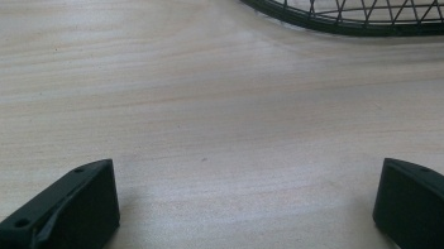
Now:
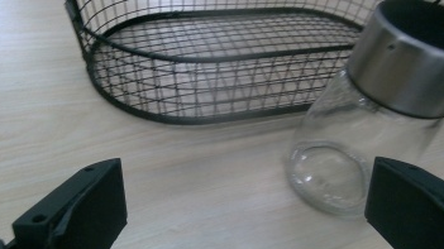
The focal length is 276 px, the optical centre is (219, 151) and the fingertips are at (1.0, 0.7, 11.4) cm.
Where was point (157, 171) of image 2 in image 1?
[301, 94]
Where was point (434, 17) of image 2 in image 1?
out of view
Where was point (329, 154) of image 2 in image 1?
out of view
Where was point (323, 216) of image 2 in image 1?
out of view
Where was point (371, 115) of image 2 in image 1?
out of view
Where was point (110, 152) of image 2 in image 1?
[233, 61]
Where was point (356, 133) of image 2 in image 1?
out of view
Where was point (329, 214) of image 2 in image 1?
out of view
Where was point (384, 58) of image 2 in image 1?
out of view
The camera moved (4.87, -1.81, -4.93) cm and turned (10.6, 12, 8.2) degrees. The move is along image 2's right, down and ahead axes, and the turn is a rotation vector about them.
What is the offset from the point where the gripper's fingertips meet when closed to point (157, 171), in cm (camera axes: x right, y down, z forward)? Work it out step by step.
Same point in image 1: (301, 94)
Lens distortion: small
Corrected for the turn = (301, 94) rotated by (-10.6, -12, -8.2) degrees = (235, 141)
Parallax in x = 235 - 157 = 78 px
Pixels from centre = 235 - 219 = 16 px
Depth = (focal length · move right - pixels from centre · move ahead) / parallax = (276 · 4.87 - 16 · (-4.93)) / 78 = (1344.12 - (-78.88)) / 78 = 1423 / 78 = 18.2 cm
Right of the camera = (x - centre x) · depth / focal length = (157 - 219) · 18.2 / 276 = -4.1 cm
Down from the camera = (y - centre y) · depth / focal length = (171 - 151) · 18.2 / 276 = 1.3 cm
From the fingertips = (right, down, depth) - fingertips = (-4.1, 1.3, 18.2) - (1.0, 0.7, 11.4) = (-5.1, 0.6, 6.8) cm
Between the fingers? no
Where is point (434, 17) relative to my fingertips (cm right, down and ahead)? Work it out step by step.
Same point in image 1: out of view, so can't triangulate
Depth ≈ 11.4 cm
Right of the camera = (x - centre x) · depth / focal length = (434 - 219) · 11.4 / 276 = 8.9 cm
Down from the camera = (y - centre y) · depth / focal length = (17 - 151) · 11.4 / 276 = -5.5 cm
From the fingertips = (right, down, depth) - fingertips = (8.9, -5.5, 11.4) - (1.0, 0.7, 11.4) = (7.9, -6.2, 0.0) cm
Between the fingers? no
